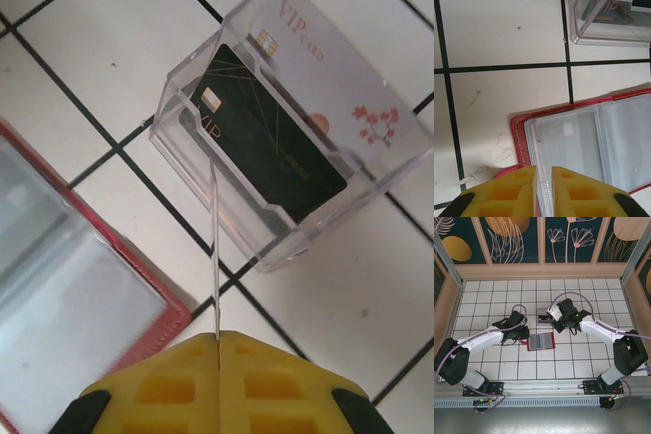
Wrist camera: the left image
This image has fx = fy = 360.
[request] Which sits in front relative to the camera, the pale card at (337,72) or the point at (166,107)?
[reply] The pale card at (337,72), I think.
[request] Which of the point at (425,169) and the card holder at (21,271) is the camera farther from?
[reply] That's the point at (425,169).
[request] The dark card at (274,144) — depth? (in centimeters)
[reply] Roughly 17.3 centimeters from the viewpoint.
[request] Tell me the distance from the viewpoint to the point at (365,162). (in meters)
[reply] 0.170 meters or so.
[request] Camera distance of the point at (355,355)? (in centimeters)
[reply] Close to 19.4 centimeters.
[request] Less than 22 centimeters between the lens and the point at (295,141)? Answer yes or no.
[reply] Yes.
